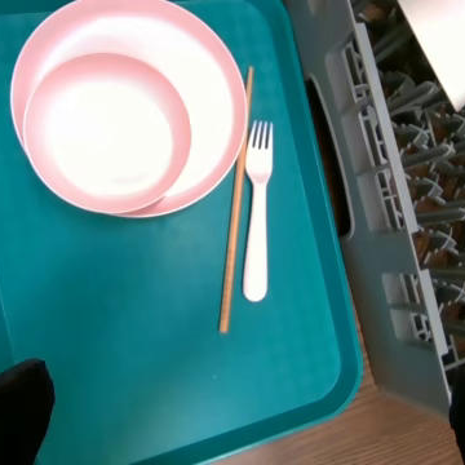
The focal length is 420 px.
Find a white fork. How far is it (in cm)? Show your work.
Position in the image: (258, 150)
Edges: (253, 301), (261, 122)
Apparent size = √((261 − 253)² + (301 − 122)²) = 179 px
Actual size ≈ 16.2 cm
Distance from the camera = focal length × actual size ÷ apparent size = 420 × 16.2 ÷ 179 = 38.0 cm
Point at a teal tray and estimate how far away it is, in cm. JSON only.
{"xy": [94, 284], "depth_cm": 34.6}
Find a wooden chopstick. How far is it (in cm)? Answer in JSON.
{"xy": [249, 72], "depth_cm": 38.4}
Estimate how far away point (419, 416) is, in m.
0.42
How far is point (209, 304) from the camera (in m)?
0.37
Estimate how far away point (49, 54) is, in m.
0.34
